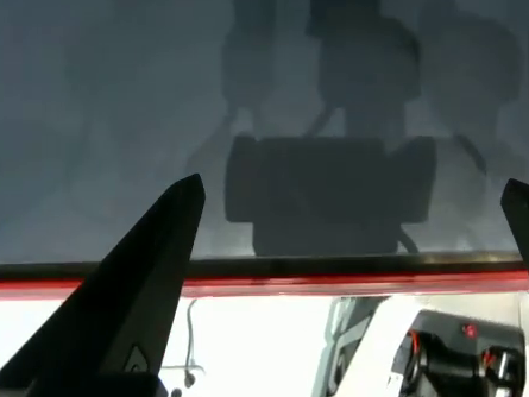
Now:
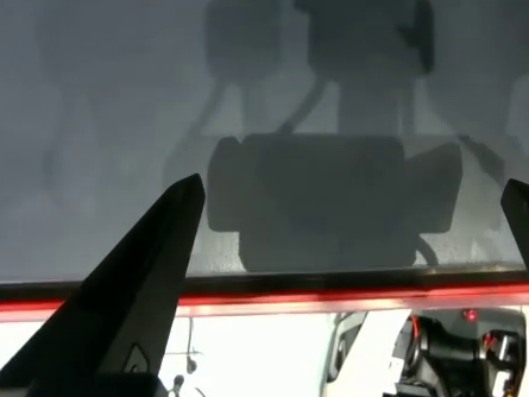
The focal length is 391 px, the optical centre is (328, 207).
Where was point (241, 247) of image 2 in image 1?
[254, 235]
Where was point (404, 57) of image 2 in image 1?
[404, 66]
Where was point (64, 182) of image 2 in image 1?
[96, 171]
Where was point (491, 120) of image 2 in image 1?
[482, 123]
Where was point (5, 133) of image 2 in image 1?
[46, 126]
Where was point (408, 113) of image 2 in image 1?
[407, 115]
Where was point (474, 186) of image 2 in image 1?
[467, 182]
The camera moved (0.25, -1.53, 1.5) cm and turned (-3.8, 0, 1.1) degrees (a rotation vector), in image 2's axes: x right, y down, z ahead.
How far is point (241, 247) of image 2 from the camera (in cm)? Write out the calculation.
Match in image 1: (254, 235)
Lens distortion: small
Without the rotation = (254, 235) rotated by (3.8, 0, -1.1) degrees = (254, 210)
Parallax in y = 210 - 247 = -37 px
Pixels from centre = 210 - 207 = 3 px
Depth = (focal length * move down - pixels from centre * move ahead) / parallax = (391 * (-1.53) - 3 * 1.5) / (-37) = (-598.23 - 4.5) / (-37) = -602.73 / (-37) = 16.3 cm
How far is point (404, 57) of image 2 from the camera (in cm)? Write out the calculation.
Match in image 1: (404, 66)
Lens distortion: small
Without the rotation = (404, 66) rotated by (3.8, 0, -1.1) degrees = (403, 34)
Parallax in y = 34 - 57 = -23 px
Pixels from centre = 34 - 207 = -173 px
Depth = (focal length * move down - pixels from centre * move ahead) / parallax = (391 * (-1.53) - (-173) * 1.5) / (-23) = (-598.23 - (-259.5)) / (-23) = -338.73 / (-23) = 14.7 cm
